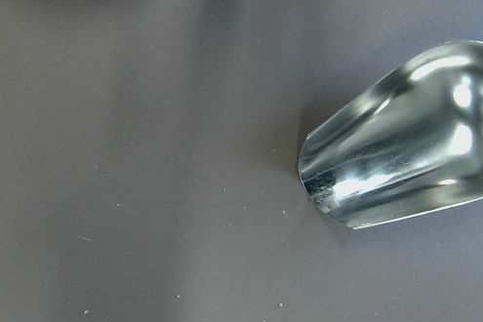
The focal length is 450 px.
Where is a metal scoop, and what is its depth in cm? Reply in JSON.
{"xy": [409, 145], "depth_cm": 29.1}
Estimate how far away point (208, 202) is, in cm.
31.0
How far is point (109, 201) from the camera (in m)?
0.31
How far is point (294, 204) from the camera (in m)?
0.31
